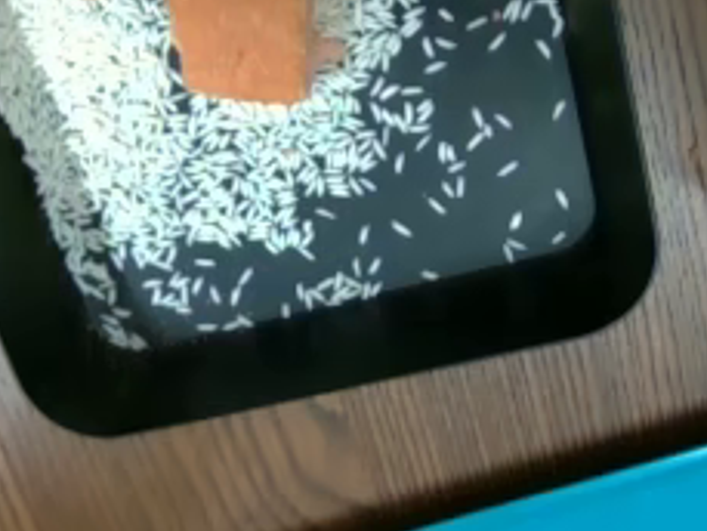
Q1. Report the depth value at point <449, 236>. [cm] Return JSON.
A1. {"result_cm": 31.0}

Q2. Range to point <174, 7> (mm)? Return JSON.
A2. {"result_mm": 268}

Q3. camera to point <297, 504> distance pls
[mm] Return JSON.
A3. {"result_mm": 352}

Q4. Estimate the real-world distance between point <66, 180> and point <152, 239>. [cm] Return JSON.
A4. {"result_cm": 3.2}

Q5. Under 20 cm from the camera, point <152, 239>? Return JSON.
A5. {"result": false}

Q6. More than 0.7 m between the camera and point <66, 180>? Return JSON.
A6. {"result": false}

